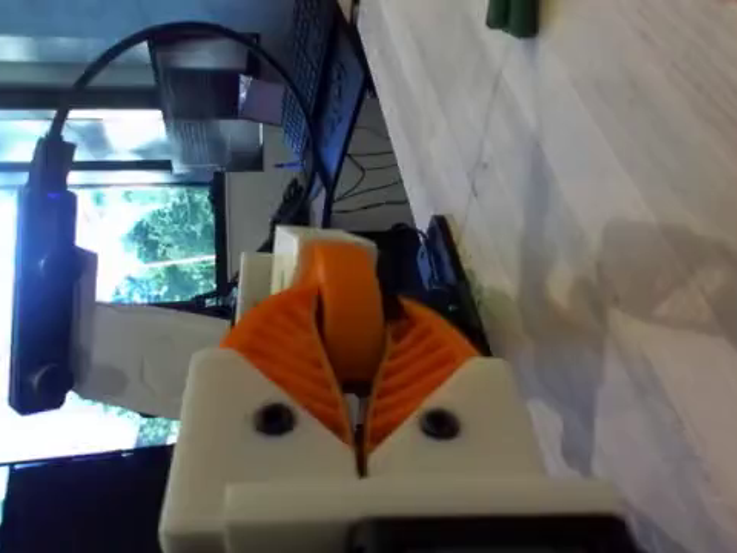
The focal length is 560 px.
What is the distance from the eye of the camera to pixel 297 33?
108.1 centimetres

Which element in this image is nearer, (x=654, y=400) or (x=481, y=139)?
(x=654, y=400)

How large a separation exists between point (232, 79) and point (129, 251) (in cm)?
194.0

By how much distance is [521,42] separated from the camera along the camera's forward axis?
364 mm

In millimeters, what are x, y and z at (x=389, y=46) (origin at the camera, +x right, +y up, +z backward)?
(24, 272, -662)

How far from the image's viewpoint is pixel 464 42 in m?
0.451

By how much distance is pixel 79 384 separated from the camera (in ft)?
1.043

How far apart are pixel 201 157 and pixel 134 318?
2031 millimetres

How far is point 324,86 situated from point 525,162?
0.786 m

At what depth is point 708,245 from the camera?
0.230m

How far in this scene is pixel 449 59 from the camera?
1.581 feet

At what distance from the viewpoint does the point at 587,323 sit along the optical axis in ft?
1.029

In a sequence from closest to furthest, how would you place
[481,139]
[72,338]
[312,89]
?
[72,338], [481,139], [312,89]

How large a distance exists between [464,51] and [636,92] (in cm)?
21.6

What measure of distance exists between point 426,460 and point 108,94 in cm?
365.0

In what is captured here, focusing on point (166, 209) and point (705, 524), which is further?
point (166, 209)

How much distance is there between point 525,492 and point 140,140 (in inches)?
146.05

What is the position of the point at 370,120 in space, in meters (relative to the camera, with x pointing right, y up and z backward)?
(0.009, 0.674, -2.415)

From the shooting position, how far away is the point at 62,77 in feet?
10.247

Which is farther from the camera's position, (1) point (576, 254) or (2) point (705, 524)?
(1) point (576, 254)

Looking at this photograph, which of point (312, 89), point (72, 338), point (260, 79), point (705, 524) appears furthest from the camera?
point (260, 79)

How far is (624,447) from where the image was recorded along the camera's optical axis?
28.9 centimetres

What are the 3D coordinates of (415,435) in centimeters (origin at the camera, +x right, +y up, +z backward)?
(1.1, -3.8, -13.4)
